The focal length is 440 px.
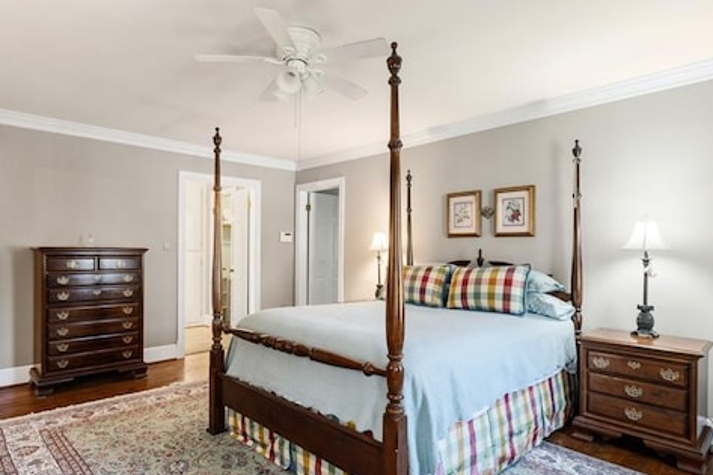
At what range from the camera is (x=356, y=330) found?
2.22 meters

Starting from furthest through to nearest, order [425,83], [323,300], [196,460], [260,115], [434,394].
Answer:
[323,300] → [260,115] → [425,83] → [196,460] → [434,394]

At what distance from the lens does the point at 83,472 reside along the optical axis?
224 centimetres

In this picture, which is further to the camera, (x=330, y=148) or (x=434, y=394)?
(x=330, y=148)

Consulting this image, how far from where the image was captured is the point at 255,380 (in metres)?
2.56

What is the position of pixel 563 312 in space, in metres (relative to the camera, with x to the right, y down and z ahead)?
(1.43, 0.53, 3.19)

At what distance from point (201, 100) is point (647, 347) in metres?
3.48

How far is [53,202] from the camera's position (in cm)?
401

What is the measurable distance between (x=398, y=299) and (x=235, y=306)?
4335mm

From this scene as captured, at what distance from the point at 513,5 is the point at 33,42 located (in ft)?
8.56

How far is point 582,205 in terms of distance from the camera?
3.51 m

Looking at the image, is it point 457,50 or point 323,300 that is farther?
point 323,300

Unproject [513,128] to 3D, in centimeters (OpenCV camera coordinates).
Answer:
(130, -90, 391)

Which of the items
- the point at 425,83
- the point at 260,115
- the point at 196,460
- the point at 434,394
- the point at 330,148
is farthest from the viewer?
the point at 330,148

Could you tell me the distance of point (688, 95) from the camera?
3103 mm

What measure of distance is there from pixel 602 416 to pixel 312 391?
195 centimetres

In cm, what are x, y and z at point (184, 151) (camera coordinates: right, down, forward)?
(-192, -95, 488)

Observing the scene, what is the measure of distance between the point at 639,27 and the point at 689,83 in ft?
2.81

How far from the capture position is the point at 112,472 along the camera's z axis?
7.43ft

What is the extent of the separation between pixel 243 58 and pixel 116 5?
0.65 m

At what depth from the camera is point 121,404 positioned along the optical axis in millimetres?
3273

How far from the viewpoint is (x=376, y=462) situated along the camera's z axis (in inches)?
71.6
